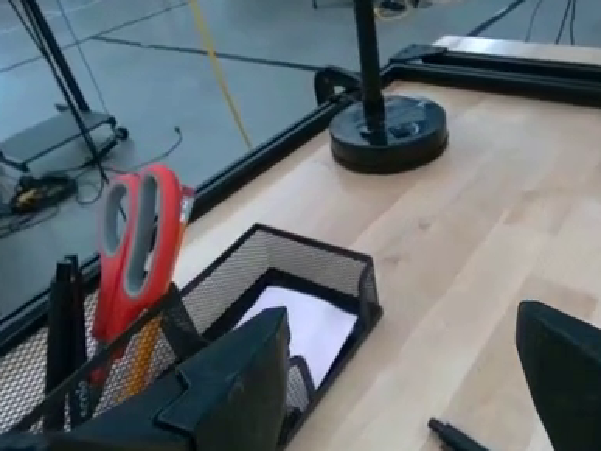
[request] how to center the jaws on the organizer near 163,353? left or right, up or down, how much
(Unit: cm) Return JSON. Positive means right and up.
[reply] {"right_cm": -11.3, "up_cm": -9.8}
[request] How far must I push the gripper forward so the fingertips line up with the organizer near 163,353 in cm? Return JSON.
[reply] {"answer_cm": 13.4}
